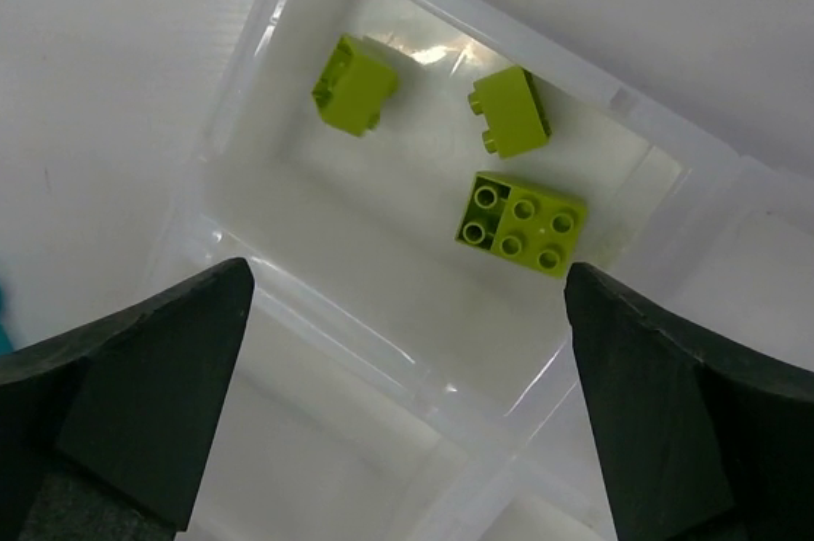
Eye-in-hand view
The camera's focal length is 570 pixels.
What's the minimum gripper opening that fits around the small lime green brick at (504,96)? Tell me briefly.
It measures about 2.1 centimetres.
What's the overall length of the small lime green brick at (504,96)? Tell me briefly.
3.0 centimetres.
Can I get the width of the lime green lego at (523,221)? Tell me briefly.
3.1 centimetres wide.
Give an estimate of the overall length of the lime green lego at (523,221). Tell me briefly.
I'd put the lime green lego at (523,221) at 4.5 centimetres.
